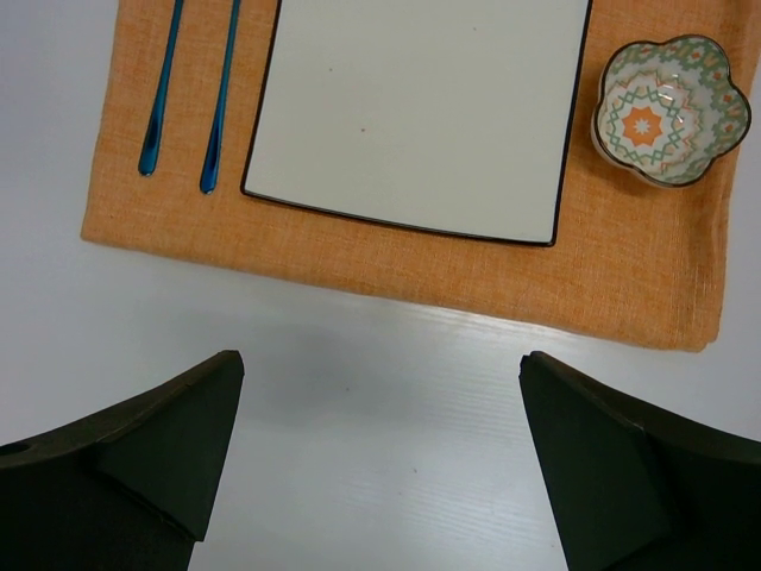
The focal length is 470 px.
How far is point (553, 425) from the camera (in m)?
0.122
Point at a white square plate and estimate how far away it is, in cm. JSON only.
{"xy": [419, 113], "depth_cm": 32.6}
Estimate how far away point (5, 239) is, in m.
0.342
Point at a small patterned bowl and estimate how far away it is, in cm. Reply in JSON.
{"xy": [672, 112], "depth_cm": 32.6}
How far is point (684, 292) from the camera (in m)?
0.318
